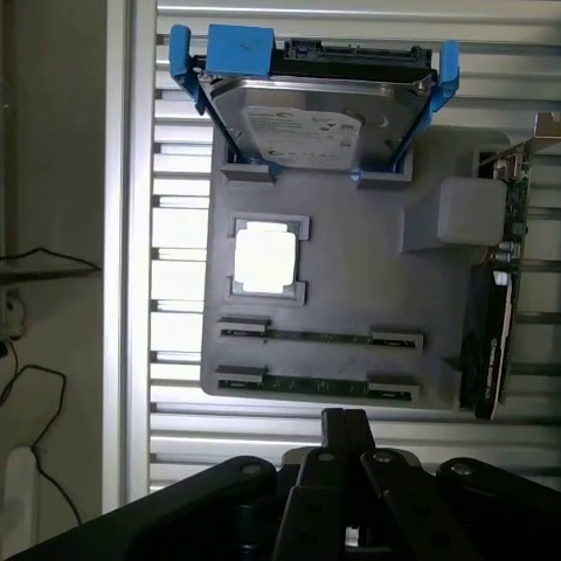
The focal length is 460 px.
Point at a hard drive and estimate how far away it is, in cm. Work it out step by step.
Location: (307, 104)
Edges: (188, 91), (438, 109)
Apparent size = √((438 - 188)² + (109 - 91)²) = 251 px
Real size ≈ 11.2 cm
Distance from the camera = focal length · real size / apparent size = 460 · 11.2 / 251 = 20.5 cm
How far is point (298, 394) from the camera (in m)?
0.334
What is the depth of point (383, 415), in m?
0.349
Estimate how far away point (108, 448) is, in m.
0.354
